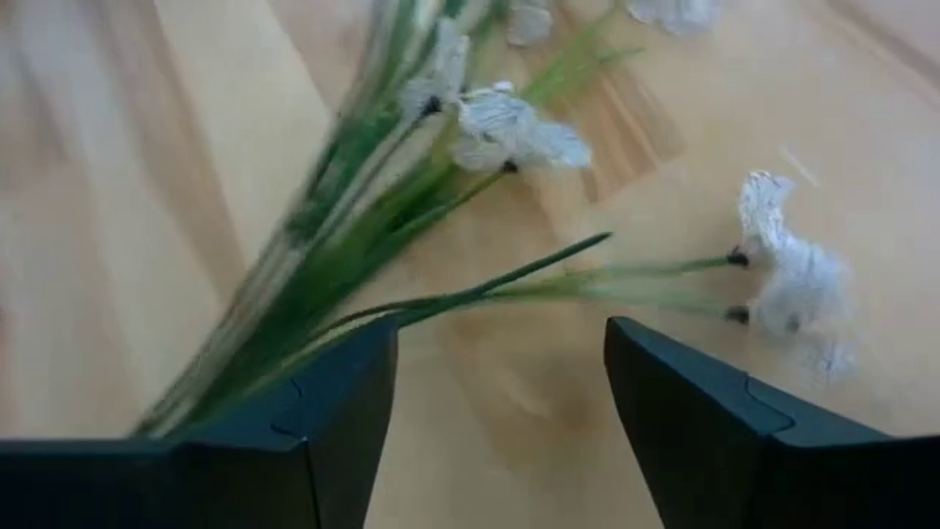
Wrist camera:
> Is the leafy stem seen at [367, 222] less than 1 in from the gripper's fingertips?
no
